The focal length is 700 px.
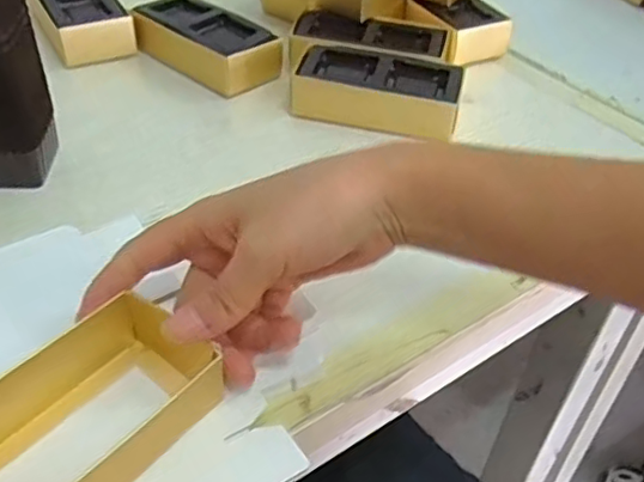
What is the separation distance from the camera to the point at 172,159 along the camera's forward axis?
44.5 centimetres

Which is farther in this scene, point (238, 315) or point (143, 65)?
point (143, 65)

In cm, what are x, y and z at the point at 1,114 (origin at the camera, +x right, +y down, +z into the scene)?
(-17.2, -6.8, 38.1)

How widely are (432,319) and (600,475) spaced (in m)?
0.868

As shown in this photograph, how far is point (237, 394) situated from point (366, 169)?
0.357 ft

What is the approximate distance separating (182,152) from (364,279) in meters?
0.161

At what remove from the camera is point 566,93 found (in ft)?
1.760

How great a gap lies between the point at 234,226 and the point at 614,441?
97.4 centimetres

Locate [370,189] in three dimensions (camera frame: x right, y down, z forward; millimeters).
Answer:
(19, -20, 271)

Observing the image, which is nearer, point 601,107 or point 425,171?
point 425,171

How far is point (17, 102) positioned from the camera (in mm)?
384

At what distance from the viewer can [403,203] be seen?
27.7 cm

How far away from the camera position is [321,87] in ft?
1.556

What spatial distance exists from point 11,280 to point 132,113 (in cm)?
18.5

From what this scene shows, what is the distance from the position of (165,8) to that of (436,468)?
0.418 m

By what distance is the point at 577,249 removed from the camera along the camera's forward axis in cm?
26.1

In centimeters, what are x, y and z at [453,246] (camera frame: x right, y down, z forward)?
(5.4, 0.2, 28.5)

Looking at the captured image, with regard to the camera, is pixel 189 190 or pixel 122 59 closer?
pixel 189 190

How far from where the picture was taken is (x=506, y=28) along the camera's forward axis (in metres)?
0.558

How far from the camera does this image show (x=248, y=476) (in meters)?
0.266

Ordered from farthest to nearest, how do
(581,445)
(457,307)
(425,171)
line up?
(581,445), (457,307), (425,171)

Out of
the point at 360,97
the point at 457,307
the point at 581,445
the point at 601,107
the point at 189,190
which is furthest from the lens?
the point at 581,445

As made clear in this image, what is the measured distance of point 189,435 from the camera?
11.01 inches
